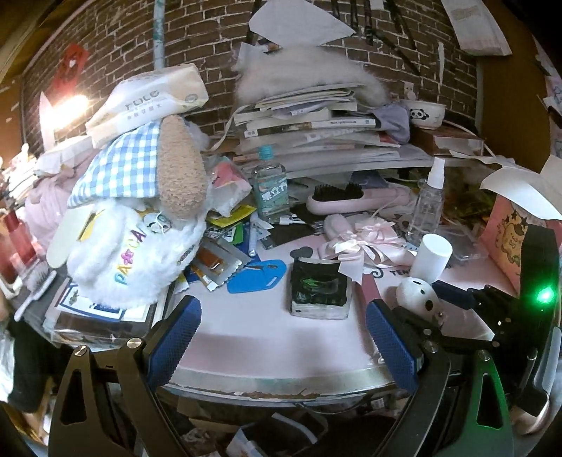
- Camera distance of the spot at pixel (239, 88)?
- The distance between the lens and the spot at pixel (239, 88) is 39.3 centimeters.
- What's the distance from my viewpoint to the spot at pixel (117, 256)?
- Judging by eye, the spot at pixel (117, 256) is 14.3 centimeters from the camera.
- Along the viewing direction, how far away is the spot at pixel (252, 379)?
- The distance between the camera and the spot at pixel (252, 379) comes out to 15.0 centimeters.
